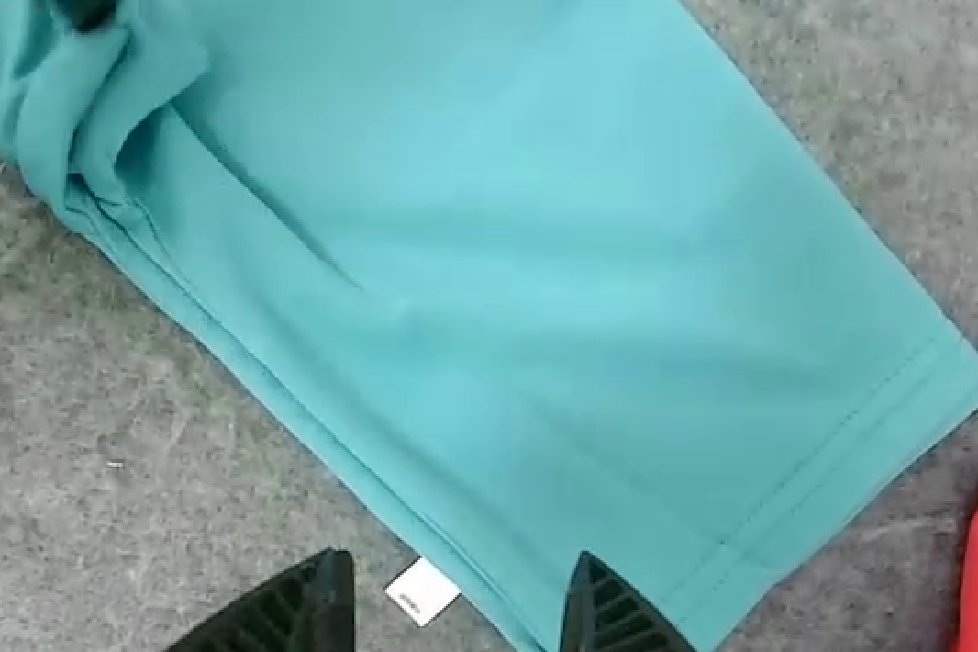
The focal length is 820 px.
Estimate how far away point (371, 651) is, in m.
0.220
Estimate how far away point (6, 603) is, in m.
0.208
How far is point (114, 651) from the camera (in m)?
0.213
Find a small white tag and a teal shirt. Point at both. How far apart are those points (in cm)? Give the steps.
Small white tag: at (422, 594), depth ≈ 22.0 cm
Teal shirt: at (544, 276), depth ≈ 21.1 cm
Difference in the image plane ≈ 8.8 cm
Depth difference = 22.0 − 21.1 = 0.9 cm
Straight-line distance = √(difference in the image plane² + depth difference²) = √(8.8² + 0.9²) = 8.8 cm
